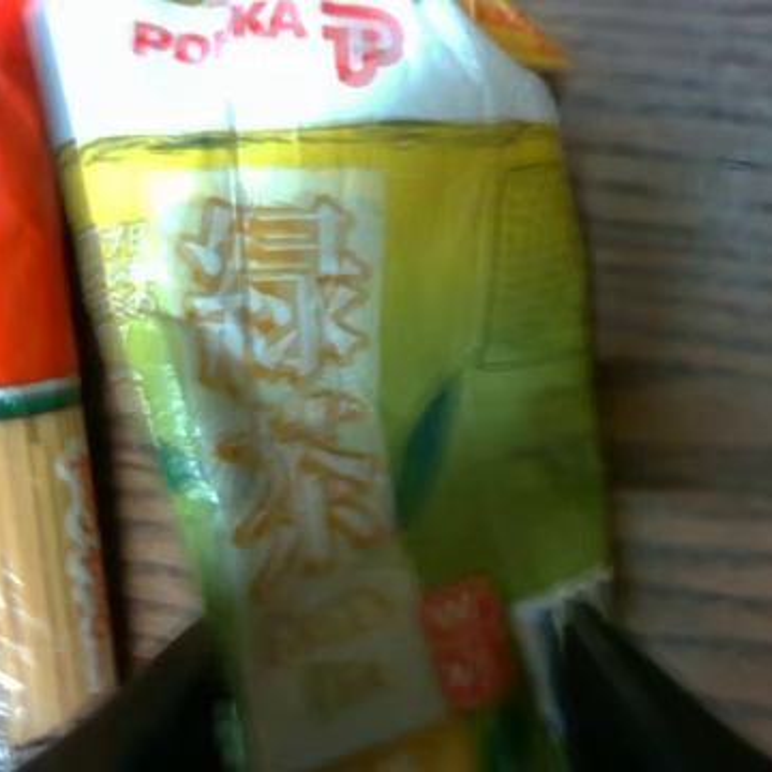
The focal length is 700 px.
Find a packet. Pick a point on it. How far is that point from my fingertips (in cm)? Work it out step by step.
Where the fingertips would meet: pixel (399, 638), depth ≈ 9.5 cm
Packet: pixel (314, 168), depth ≈ 7.8 cm
Forward = object depth - fingertip depth = 7.8 - 9.5 = -1.7 cm
Right of the fingertips ≈ -1.0 cm
Down from the fingertips ≈ -5.9 cm
Straight-line distance = √(forward² + right² + down²) = √((-1.7)² + (-1.0)² + (-5.9)²) = 6.2 cm
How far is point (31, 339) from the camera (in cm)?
11.8
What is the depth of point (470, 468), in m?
0.086
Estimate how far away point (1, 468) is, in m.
0.119
